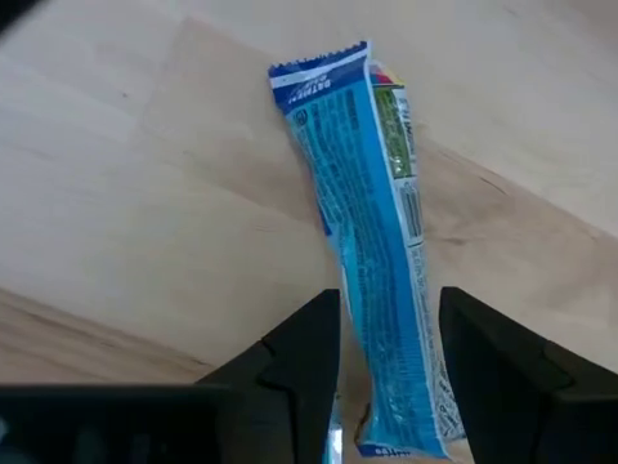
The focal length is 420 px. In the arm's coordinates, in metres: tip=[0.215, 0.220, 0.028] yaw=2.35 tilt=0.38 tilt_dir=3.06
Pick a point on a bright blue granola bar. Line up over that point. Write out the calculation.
Bright blue granola bar: pixel (372, 232)
Spot straight below the gripper: (372, 293)
Error right in the image ~ 0.000 m
Error up in the image ~ 0.018 m
Image right, in the arm's axes = (cos(yaw), sin(yaw)) = (cos(2.35), sin(2.35)) = (-0.703, 0.711)
Image up, in the arm's axes = (-sin(yaw), cos(yaw)) = (-0.711, -0.703)
Move = error right * image right + error up * image up = 0.000 * (-0.703, 0.711) + 0.018 * (-0.711, -0.703) = (-0.013, -0.013) m
Goal = tip + move = (0.215, 0.220) + (-0.013, -0.013) = (0.202, 0.207) m
Distance to move = sqrt((-0.013)**2 + (-0.013)**2) = 0.018 m
Lined up before the move (within 0.02 m)? 0.018 < 0.02, so yes
